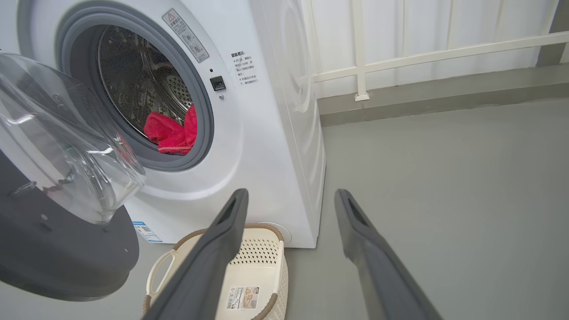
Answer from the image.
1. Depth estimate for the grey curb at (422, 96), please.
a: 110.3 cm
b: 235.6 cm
a
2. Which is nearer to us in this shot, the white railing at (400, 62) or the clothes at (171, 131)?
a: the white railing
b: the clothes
b
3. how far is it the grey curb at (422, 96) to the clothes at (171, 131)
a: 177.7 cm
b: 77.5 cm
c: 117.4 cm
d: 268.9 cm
c
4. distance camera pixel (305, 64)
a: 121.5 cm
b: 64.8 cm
b
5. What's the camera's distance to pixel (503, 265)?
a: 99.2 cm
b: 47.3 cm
b
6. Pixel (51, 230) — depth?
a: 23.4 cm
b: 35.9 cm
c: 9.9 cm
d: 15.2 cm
a
